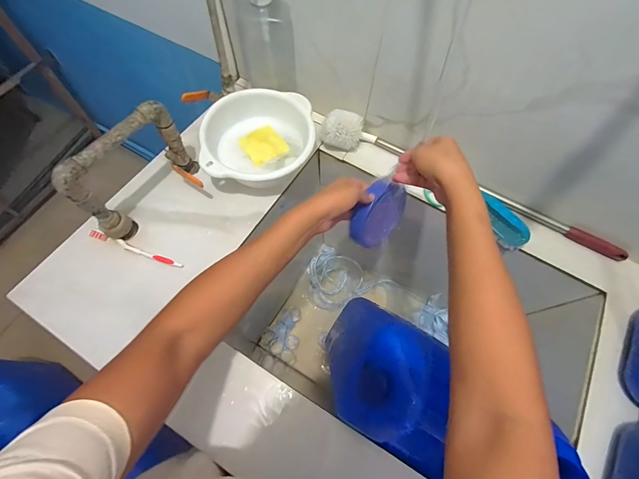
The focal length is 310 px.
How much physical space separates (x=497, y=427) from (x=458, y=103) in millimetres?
449

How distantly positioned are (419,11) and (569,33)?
0.186 meters

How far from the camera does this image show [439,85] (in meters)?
0.485

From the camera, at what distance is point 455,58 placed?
1.471 feet

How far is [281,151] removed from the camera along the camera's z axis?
0.601 meters

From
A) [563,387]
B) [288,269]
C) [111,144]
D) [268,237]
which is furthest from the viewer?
[288,269]

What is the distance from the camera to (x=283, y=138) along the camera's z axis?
2.008 feet

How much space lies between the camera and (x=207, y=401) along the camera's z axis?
44.7 cm

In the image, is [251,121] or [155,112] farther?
[251,121]

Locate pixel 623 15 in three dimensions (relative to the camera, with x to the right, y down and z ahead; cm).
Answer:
(32.4, -23.9, 32.7)

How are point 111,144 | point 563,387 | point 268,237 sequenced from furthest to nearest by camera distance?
point 563,387
point 111,144
point 268,237

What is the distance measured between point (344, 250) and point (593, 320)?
60.4 centimetres

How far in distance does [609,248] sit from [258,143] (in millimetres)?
667

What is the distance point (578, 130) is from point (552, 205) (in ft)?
0.532

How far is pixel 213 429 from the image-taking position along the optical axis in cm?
43.9

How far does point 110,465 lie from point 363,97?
611 mm

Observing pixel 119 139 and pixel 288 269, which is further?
pixel 288 269

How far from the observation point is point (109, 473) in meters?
0.205

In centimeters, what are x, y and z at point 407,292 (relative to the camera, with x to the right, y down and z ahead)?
(26.0, 15.7, 91.2)

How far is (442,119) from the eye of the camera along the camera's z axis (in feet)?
1.689

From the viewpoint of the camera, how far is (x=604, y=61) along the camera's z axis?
0.362m

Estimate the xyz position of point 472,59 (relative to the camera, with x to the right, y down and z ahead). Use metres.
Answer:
(0.219, -0.257, 0.438)

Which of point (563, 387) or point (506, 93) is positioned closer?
point (506, 93)
